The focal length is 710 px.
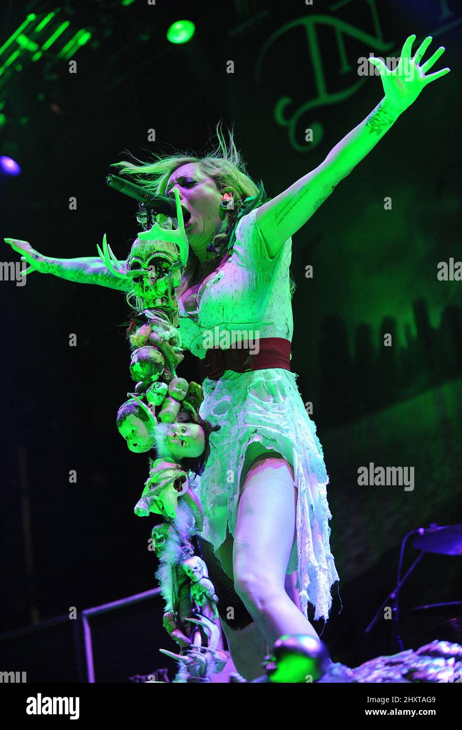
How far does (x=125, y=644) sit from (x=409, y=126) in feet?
8.17

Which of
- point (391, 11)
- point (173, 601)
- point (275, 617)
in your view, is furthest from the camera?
point (391, 11)

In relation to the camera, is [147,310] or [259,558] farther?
[147,310]

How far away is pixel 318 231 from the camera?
309 cm

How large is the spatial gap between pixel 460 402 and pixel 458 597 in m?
0.78

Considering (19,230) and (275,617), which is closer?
(275,617)

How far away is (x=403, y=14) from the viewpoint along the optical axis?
283 centimetres

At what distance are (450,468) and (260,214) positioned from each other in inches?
62.7

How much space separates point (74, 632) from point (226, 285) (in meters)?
1.78

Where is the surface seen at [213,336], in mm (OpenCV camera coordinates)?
(-47, -77, 1926)

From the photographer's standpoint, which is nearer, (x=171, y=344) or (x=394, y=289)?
(x=171, y=344)

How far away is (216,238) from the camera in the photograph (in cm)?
208

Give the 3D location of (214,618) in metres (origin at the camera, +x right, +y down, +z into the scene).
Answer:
(-0.04, 0.64, 1.78)

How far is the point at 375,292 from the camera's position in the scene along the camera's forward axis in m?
3.05

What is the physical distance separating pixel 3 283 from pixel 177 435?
5.41 feet

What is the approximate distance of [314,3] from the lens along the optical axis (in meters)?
2.87

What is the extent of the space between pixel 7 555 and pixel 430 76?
2.43m

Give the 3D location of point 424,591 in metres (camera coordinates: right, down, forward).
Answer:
(0.79, 0.93, 2.88)

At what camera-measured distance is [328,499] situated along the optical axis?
311cm

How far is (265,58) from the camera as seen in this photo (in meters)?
2.97

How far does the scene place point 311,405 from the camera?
304 centimetres

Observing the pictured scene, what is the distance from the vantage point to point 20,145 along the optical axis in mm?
3021

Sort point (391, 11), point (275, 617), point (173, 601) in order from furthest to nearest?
point (391, 11), point (173, 601), point (275, 617)
